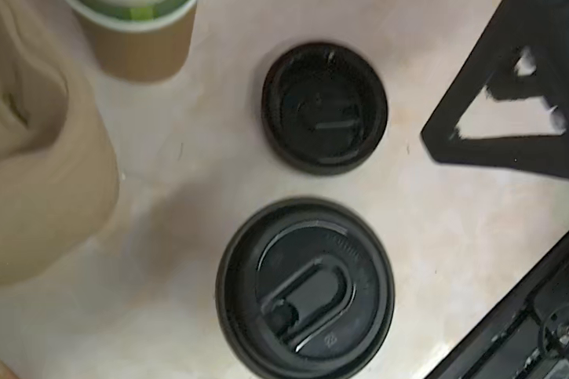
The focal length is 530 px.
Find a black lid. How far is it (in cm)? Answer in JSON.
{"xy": [304, 269], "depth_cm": 24.8}
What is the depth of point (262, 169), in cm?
38.7
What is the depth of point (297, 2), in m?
0.422
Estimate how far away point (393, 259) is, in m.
0.400
